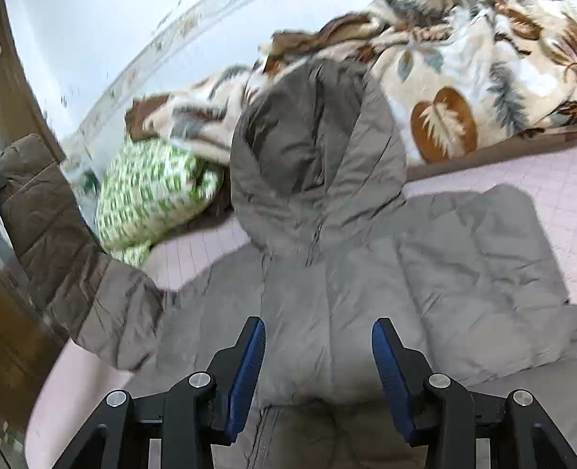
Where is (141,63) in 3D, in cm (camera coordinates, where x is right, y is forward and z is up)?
(-51.3, 78.0, 58.3)

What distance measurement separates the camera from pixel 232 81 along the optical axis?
24.04 inches

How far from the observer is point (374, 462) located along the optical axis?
13.9 cm

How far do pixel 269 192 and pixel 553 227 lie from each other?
0.39m

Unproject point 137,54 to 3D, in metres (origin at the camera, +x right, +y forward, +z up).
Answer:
(-0.535, 0.766, 0.617)

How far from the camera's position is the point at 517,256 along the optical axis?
180mm

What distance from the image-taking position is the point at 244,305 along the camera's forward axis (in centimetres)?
29.7

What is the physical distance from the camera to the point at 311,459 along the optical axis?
0.528ft

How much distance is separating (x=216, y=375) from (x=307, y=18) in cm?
80.2

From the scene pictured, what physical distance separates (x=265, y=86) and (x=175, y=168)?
0.24m

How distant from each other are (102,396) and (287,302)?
0.39 m

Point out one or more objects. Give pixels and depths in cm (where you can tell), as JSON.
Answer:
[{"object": "green-patterned pillow", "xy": [152, 192], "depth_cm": 57.6}, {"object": "sleeve", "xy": [67, 253]}, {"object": "leaf-print blanket", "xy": [488, 78], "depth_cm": 31.4}]

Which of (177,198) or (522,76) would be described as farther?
(177,198)

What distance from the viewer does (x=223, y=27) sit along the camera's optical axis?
2.184 feet

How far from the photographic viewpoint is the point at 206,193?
0.57 metres

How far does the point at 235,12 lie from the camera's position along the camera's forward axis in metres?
0.63

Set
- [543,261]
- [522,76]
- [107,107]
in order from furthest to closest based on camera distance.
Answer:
1. [107,107]
2. [522,76]
3. [543,261]
